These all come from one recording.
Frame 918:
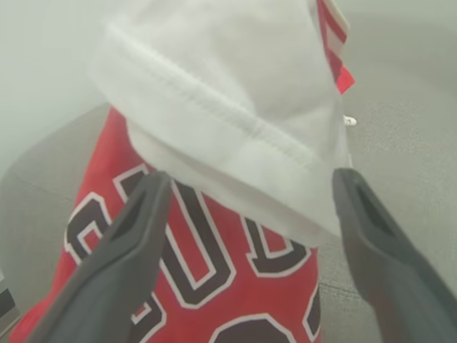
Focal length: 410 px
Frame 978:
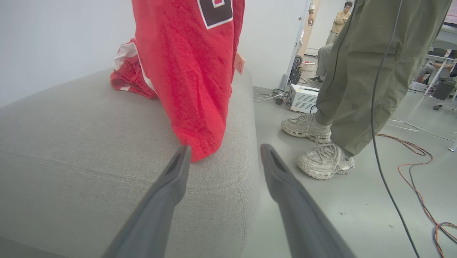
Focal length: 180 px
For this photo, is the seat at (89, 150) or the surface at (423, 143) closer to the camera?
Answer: The seat at (89, 150)
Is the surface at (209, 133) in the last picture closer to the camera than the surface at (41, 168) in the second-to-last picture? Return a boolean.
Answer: True
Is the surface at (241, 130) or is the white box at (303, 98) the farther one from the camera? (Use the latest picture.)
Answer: The white box at (303, 98)
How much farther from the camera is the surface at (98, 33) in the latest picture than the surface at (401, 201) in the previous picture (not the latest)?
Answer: 266 mm
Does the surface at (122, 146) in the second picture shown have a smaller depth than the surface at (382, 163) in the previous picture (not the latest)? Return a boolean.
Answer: True
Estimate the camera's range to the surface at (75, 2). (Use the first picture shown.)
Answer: 646 mm
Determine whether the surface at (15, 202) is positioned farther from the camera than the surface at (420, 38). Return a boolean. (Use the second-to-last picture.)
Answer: False
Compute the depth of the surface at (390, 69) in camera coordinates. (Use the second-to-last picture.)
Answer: 622 mm
